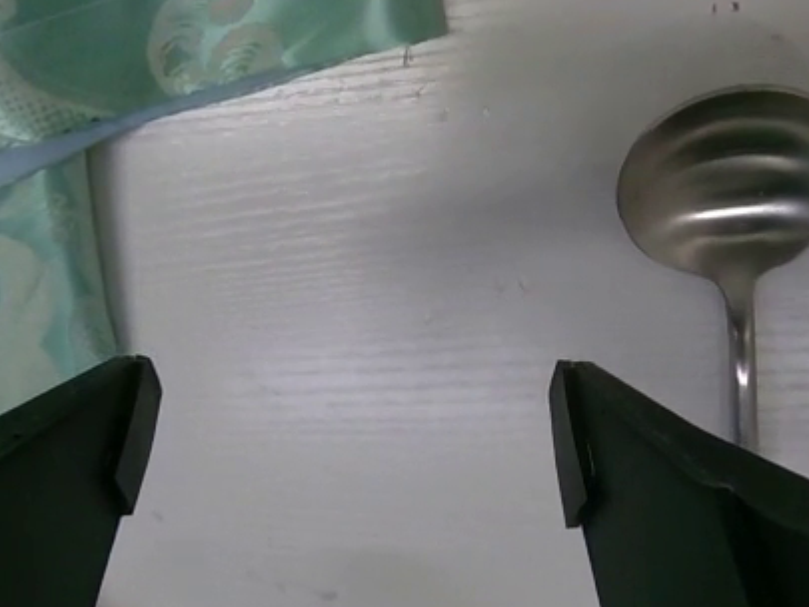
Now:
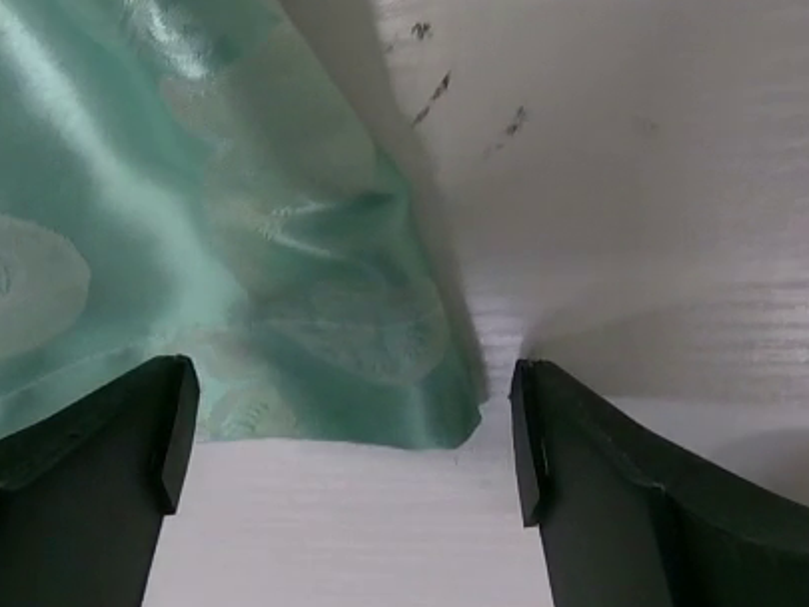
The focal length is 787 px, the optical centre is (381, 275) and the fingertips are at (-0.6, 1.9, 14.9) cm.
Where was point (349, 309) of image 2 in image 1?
out of view
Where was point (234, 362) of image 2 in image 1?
[233, 4]
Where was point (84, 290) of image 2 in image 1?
out of view
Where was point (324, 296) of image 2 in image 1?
out of view
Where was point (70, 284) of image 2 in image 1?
out of view
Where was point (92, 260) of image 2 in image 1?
out of view
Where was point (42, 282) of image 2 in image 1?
out of view
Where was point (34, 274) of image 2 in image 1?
out of view
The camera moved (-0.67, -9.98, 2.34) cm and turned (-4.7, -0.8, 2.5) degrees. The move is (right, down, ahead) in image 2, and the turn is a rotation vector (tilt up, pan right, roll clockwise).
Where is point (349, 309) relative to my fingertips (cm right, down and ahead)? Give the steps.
Match in image 1: out of view, so can't triangulate
Estimated depth ≈ 14.6 cm
Right of the camera = (x - centre x) × depth / focal length = (349 - 381) × 14.6 / 787 = -0.6 cm
Down from the camera = (y - centre y) × depth / focal length = (309 - 275) × 14.6 / 787 = 0.6 cm
From the fingertips = (right, down, depth) - fingertips = (-0.6, 0.6, 14.6) - (-0.6, 1.9, 14.9) = (0.0, -1.3, -0.3) cm
If I closed now, would that point be between the fingertips? maybe
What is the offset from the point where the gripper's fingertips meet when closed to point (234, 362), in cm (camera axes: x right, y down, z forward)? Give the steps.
Match in image 1: (233, 4)
Lens distortion: small
Corrected for the turn = (233, 4) rotated by (4.7, 0.8, -2.5) degrees = (226, -63)
Parallax in y = -63 - 362 = -425 px
Pixels from centre = -63 - 275 = -338 px
Depth = (focal length × move down - pixels from centre × move ahead) / parallax = (787 × (-9.98) - (-338) × 2.34) / (-425) = (-7854.26 - (-790.92)) / (-425) = -7063.34 / (-425) = 16.6 cm
Right of the camera = (x - centre x) × depth / focal length = (234 - 381) × 16.6 / 787 = -3.1 cm
Down from the camera = (y - centre y) × depth / focal length = (362 - 275) × 16.6 / 787 = 1.8 cm
From the fingertips = (right, down, depth) - fingertips = (-3.1, 1.8, 16.6) - (-0.6, 1.9, 14.9) = (-2.5, -0.1, 1.7) cm
If I closed now, would that point be between the fingertips? maybe
